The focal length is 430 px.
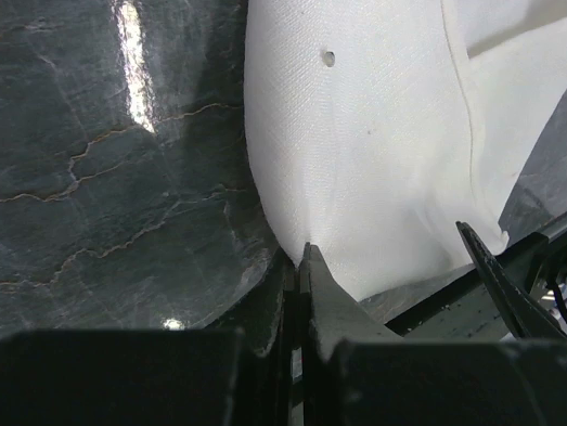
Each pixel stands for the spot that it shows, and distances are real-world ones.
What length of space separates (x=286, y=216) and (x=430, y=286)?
0.18 m

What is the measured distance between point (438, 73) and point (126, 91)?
139mm

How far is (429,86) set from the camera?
19.1 cm

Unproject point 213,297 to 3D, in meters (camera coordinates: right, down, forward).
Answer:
(-0.029, 0.034, 0.177)

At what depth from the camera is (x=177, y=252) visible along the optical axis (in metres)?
0.16

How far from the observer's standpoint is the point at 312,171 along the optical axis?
16.1 centimetres

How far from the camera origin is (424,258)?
23.8cm

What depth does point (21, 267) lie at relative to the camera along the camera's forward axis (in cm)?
12.6

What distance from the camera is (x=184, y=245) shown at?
0.515 feet

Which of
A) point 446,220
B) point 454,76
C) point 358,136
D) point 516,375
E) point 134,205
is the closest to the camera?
point 516,375

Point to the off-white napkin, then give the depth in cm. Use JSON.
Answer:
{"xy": [384, 101], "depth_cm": 17.7}

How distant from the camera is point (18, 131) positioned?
0.11 meters

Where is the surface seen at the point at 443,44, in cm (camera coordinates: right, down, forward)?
(7.2, -7.6, 18.5)

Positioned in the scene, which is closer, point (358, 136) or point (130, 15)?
point (130, 15)

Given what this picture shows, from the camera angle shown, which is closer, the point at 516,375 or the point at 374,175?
the point at 516,375

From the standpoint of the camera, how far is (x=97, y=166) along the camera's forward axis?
126 mm

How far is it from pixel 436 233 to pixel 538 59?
0.362 feet

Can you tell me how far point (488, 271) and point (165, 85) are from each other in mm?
153
